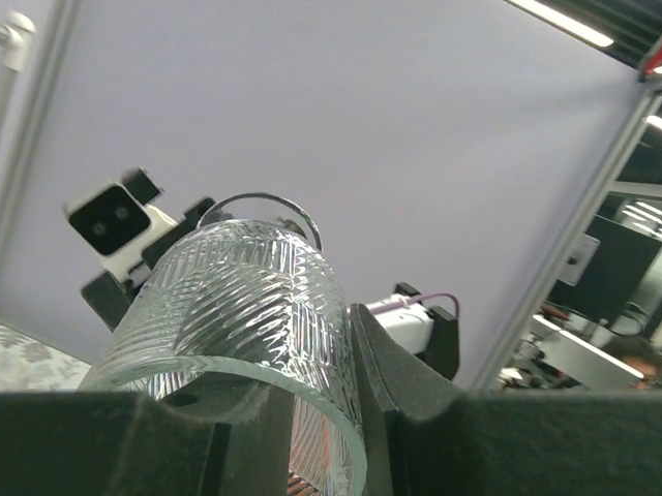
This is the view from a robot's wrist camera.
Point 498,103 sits 83 cm from the camera.
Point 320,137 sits 85 cm from the camera.
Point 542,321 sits 113 cm from the camera.
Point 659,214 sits 433 cm from the camera.
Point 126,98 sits 86 cm from the camera.
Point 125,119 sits 87 cm from the camera.
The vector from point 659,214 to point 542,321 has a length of 421 cm.
